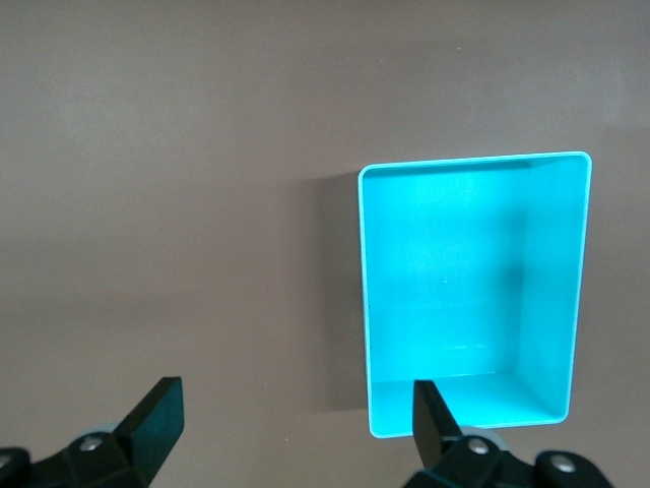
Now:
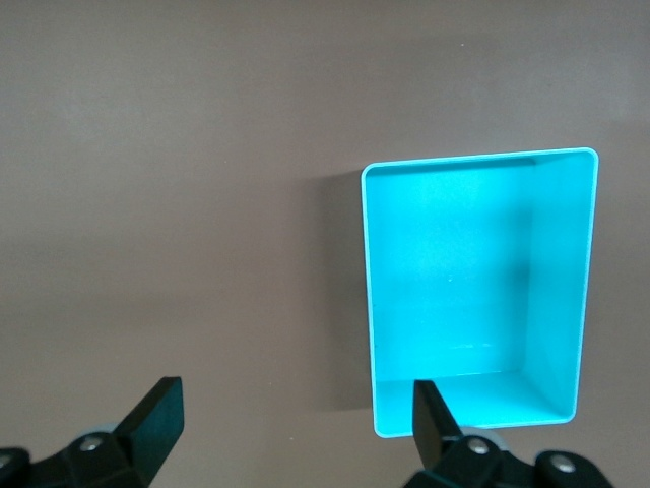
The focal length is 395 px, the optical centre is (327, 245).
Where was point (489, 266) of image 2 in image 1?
[483, 268]
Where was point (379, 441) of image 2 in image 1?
[374, 442]
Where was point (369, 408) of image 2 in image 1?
[364, 408]
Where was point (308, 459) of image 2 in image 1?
[303, 459]
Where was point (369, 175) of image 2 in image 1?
[366, 176]
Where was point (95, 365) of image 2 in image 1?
[90, 365]
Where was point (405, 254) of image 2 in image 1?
[401, 256]
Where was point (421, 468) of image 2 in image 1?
on the gripper
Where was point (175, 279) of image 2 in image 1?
[171, 279]
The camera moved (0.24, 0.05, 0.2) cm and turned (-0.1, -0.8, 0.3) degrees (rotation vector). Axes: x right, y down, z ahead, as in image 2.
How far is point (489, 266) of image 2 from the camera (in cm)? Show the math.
Match in image 1: (483, 268)
Lens distortion: small
With the camera's turn undone = (483, 268) rotated by (0.1, 0.8, -0.3) degrees = (490, 267)
Shift in x = 490 - 489 = 1 px, too small to triangulate
Depth by eye: about 52.1 cm
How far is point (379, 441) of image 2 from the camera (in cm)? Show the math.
Match in image 1: (374, 442)
Lens distortion: small
With the camera's turn undone = (374, 442) rotated by (0.1, 0.8, -0.3) degrees = (381, 441)
Shift in x = 381 - 379 = 2 px, too small to triangulate
Depth by eye: about 57.5 cm
